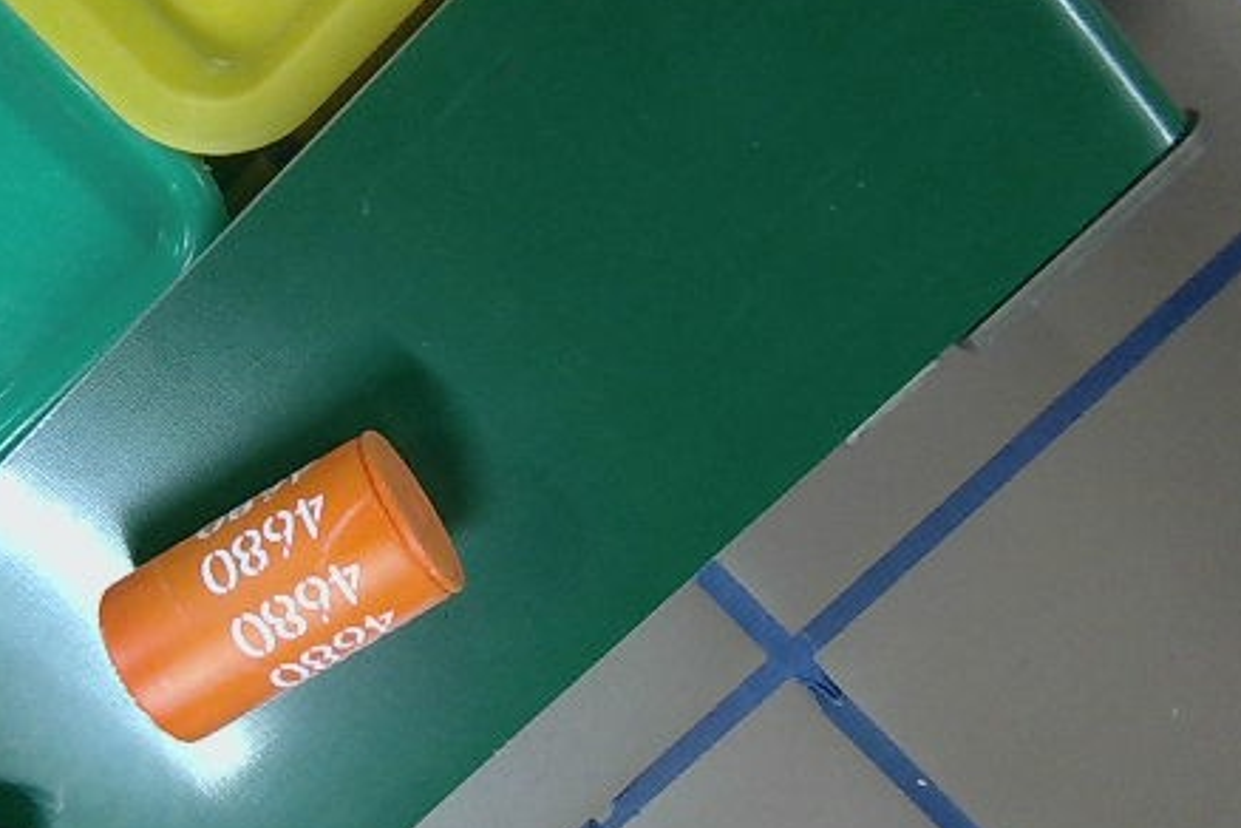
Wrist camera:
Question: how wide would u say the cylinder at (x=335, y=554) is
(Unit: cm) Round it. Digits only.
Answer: 5

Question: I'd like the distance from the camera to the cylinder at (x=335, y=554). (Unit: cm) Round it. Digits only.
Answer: 32

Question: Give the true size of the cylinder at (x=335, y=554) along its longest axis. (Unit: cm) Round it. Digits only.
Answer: 9

